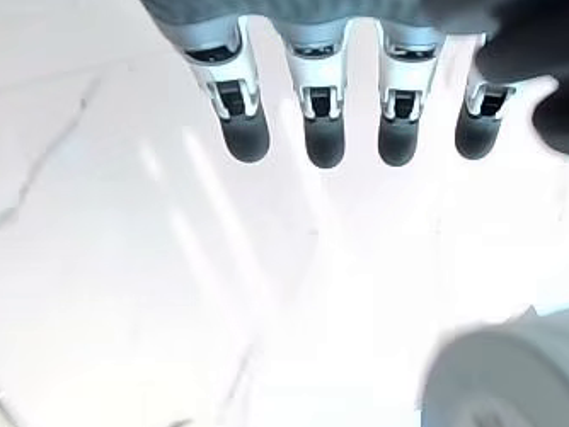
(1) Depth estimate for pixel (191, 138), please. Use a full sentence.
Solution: The depth at pixel (191, 138) is 810 mm.
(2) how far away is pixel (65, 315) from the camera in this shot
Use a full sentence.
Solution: Pixel (65, 315) appears at a camera distance of 768 mm.
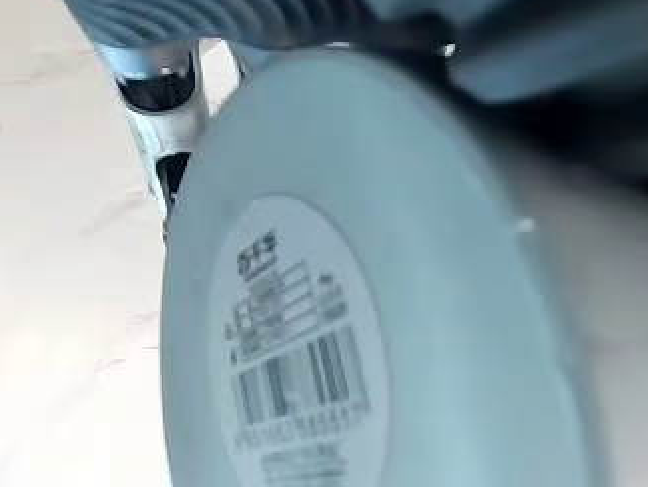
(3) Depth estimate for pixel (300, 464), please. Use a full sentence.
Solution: The depth at pixel (300, 464) is 81 mm.
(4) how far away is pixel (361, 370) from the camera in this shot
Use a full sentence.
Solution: Pixel (361, 370) appears at a camera distance of 71 mm.
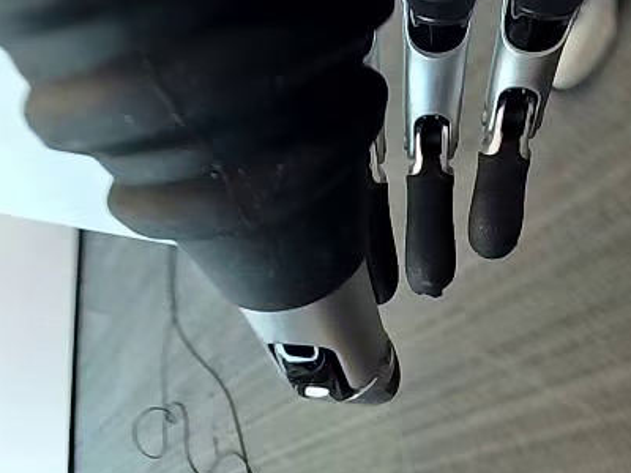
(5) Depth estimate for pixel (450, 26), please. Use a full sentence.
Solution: The depth at pixel (450, 26) is 96 mm.
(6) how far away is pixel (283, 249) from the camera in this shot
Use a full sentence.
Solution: Pixel (283, 249) appears at a camera distance of 61 mm.
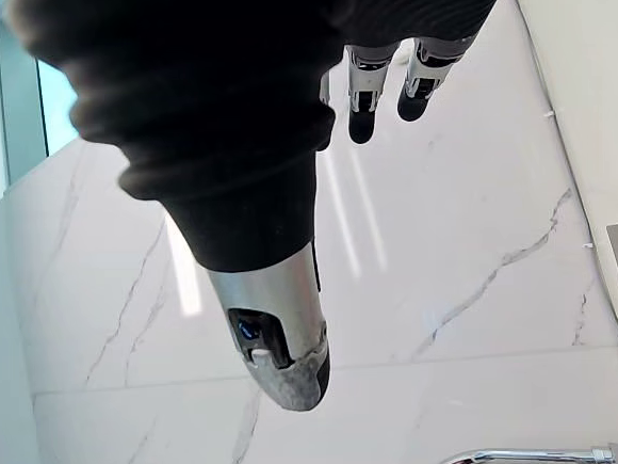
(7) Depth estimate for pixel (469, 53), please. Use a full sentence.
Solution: The depth at pixel (469, 53) is 584 mm.
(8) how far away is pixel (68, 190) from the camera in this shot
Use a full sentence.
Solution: Pixel (68, 190) appears at a camera distance of 1072 mm.
